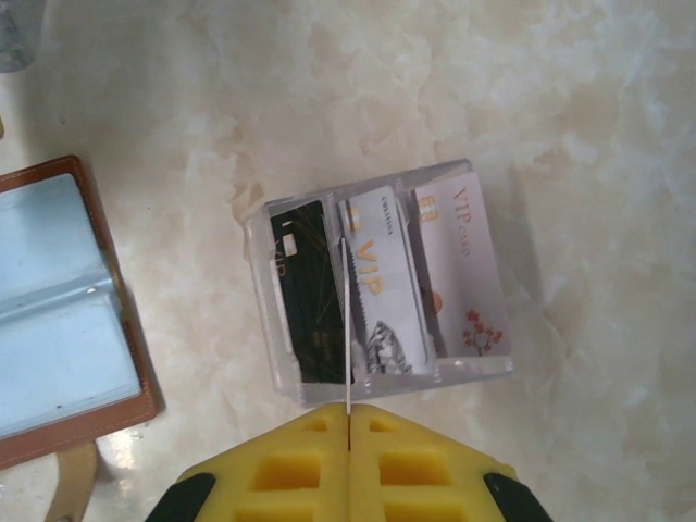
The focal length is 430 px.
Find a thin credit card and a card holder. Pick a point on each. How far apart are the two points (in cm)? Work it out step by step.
Thin credit card: pixel (302, 261), depth ≈ 22.1 cm
Card holder: pixel (76, 380), depth ≈ 23.4 cm
Difference across the image ≈ 14.3 cm
Depth difference = 23.4 − 22.1 = 1.3 cm
Straight-line distance = √(difference across the image² + depth difference²) = √(14.3² + 1.3²) = 14.4 cm
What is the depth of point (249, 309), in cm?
25.2
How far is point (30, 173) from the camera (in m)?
0.241
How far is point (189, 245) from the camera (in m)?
0.251
